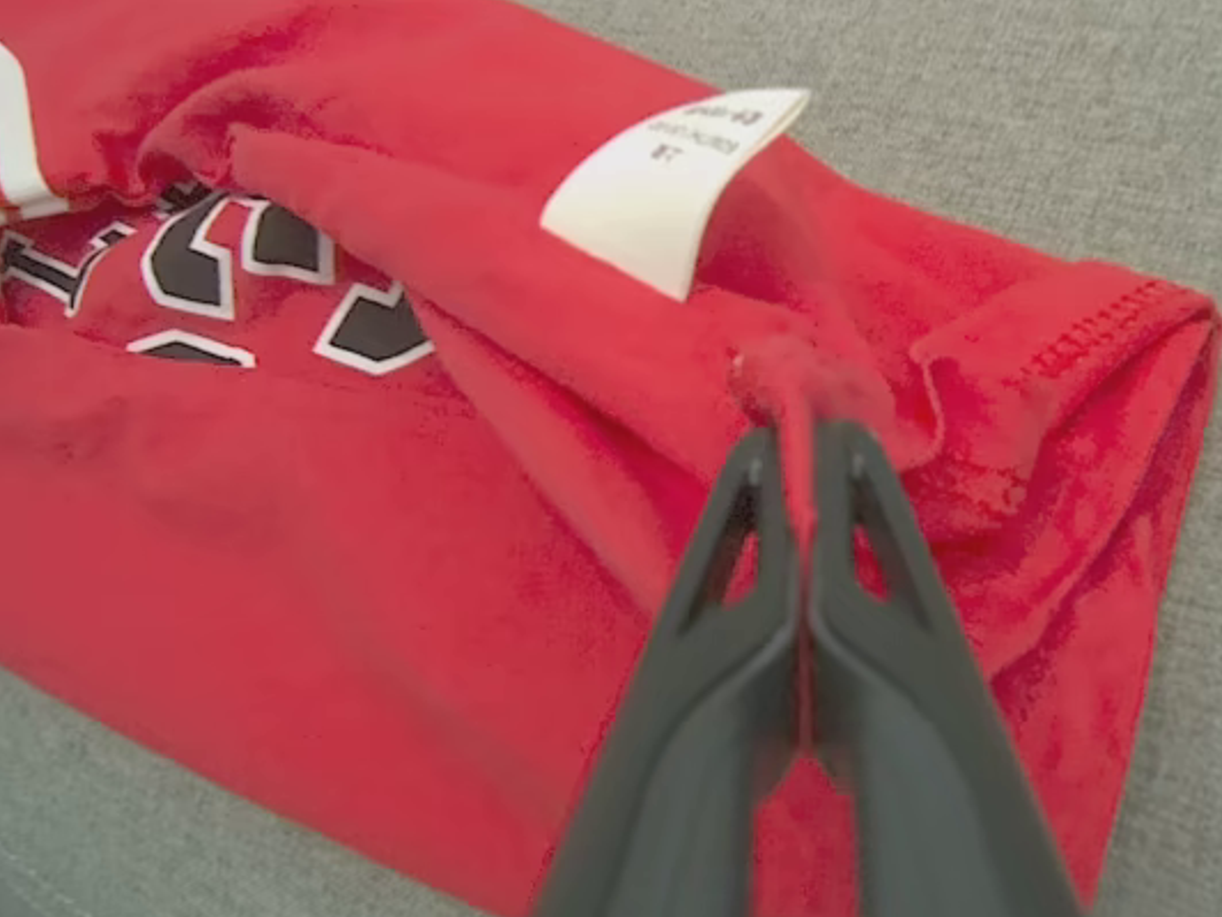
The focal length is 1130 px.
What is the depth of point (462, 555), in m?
0.182
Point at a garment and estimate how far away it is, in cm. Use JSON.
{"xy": [196, 391], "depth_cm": 23.0}
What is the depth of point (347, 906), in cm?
19.2
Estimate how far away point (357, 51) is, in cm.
23.9
